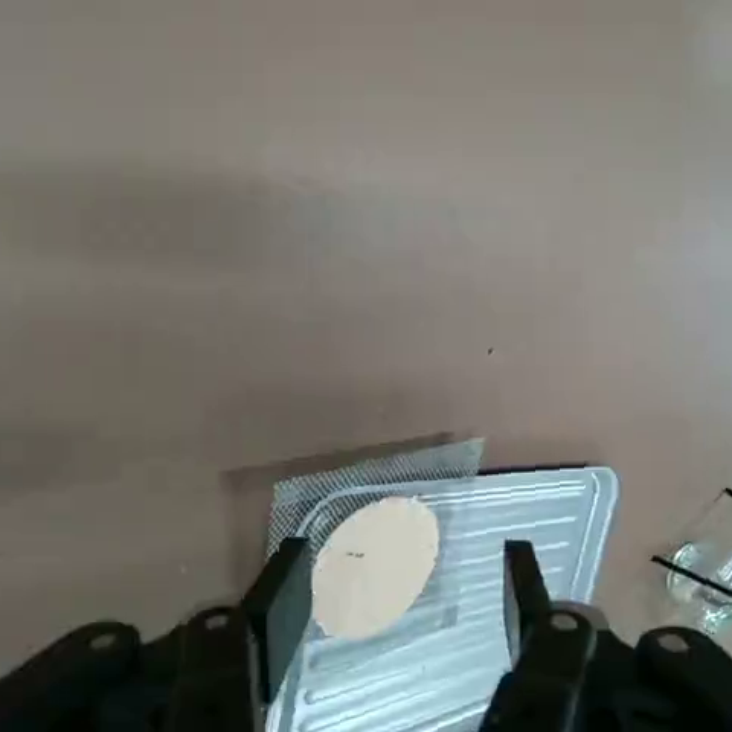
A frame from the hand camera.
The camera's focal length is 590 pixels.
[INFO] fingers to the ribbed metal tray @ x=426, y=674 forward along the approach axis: 20.7 cm
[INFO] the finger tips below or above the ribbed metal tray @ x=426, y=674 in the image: above
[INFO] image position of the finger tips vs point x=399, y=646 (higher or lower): higher
